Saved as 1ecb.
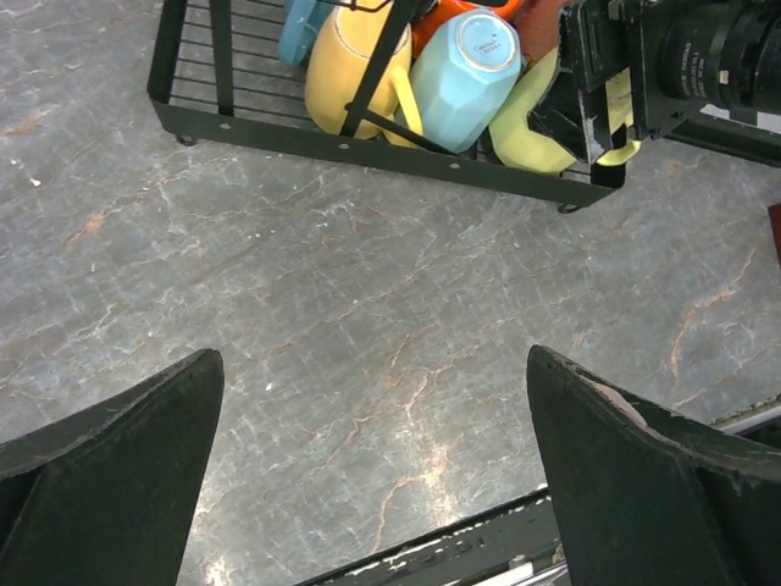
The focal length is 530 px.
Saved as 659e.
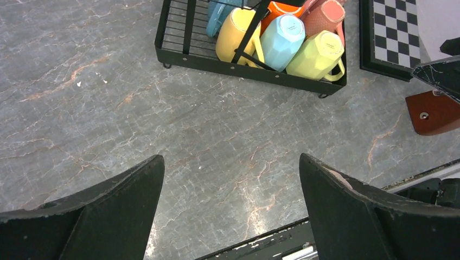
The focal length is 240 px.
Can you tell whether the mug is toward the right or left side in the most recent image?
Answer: Right
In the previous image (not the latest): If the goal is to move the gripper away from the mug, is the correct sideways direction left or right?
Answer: Left
